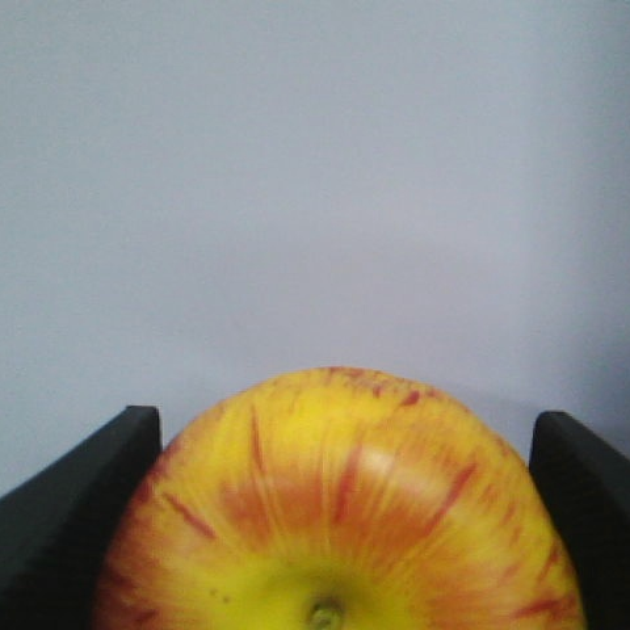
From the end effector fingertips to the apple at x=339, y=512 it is 3.4 cm.
